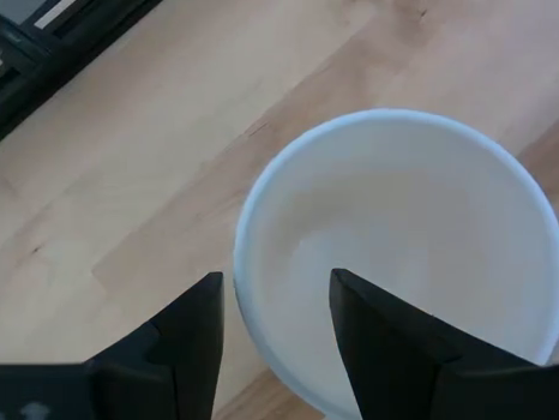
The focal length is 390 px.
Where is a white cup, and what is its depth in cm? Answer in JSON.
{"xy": [394, 198], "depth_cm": 13.5}
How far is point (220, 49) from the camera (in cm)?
22.1
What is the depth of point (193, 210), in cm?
20.6
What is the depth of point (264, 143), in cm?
20.9
